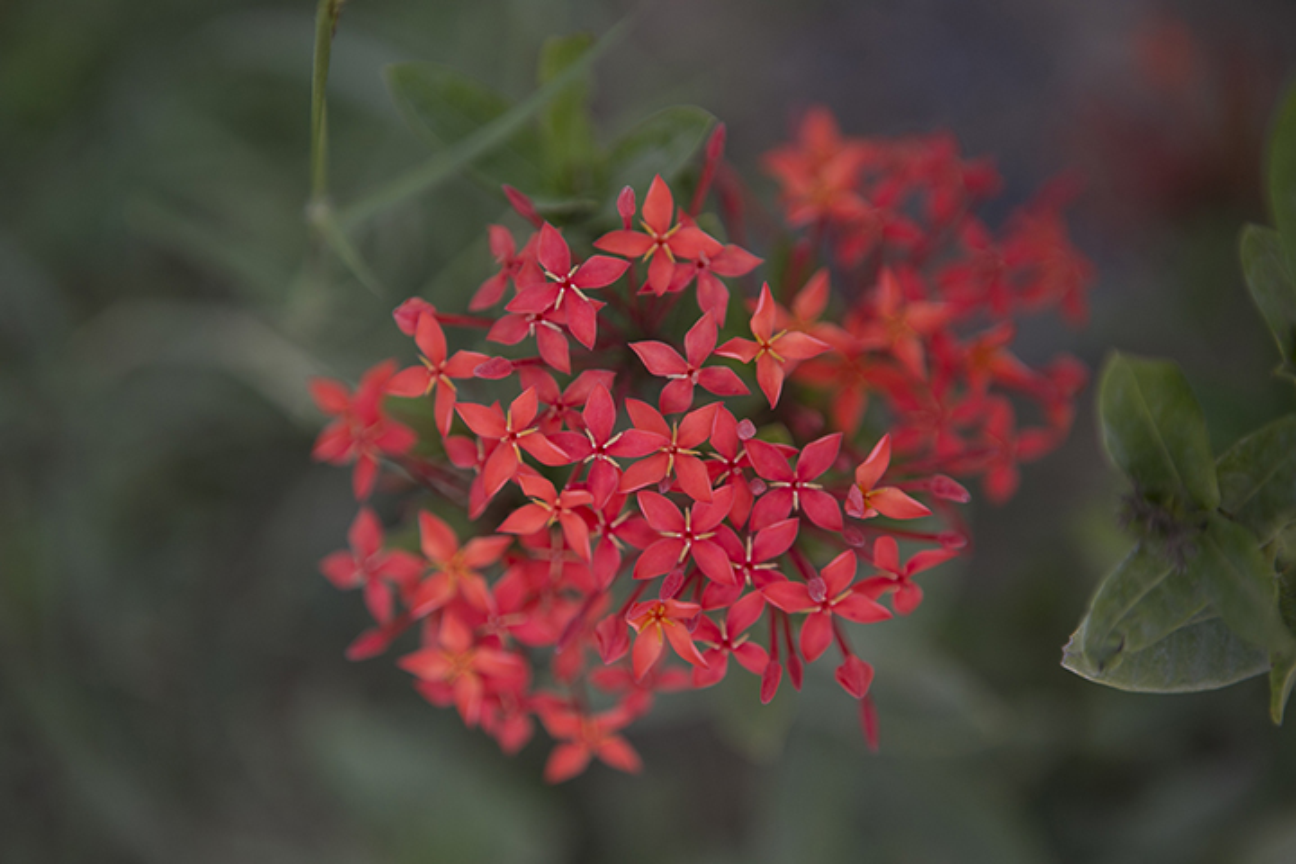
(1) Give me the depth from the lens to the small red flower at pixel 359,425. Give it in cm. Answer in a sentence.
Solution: The distance between the camera and the small red flower at pixel 359,425 comes out to 17.8 centimetres.
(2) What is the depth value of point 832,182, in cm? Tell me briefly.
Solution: From the lens, point 832,182 is about 19.7 centimetres away.
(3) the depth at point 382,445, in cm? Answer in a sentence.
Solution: Seen from the camera, point 382,445 lies at a depth of 17.7 centimetres.
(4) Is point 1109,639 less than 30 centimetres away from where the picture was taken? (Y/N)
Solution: Y
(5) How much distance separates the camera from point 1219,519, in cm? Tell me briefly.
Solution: Along the camera's viewing axis, point 1219,519 is 16.0 centimetres out.
